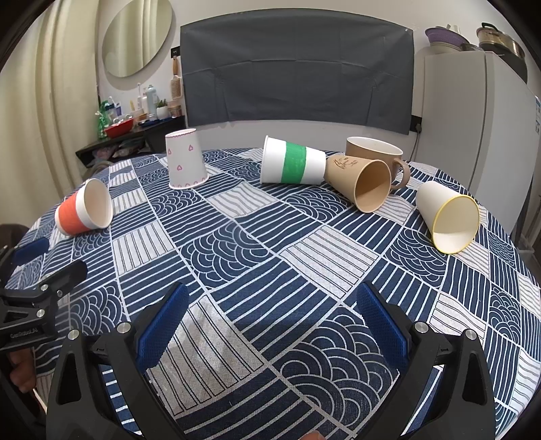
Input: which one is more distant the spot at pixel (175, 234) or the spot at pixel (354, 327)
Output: the spot at pixel (175, 234)
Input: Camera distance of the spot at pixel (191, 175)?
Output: 31.4 cm
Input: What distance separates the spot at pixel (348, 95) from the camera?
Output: 77.8 cm
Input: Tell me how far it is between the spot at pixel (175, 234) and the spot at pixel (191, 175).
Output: 13.0 cm
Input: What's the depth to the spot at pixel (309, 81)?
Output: 77.1 cm
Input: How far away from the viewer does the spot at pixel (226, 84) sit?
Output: 82.6 cm
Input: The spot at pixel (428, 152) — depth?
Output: 74.4 cm
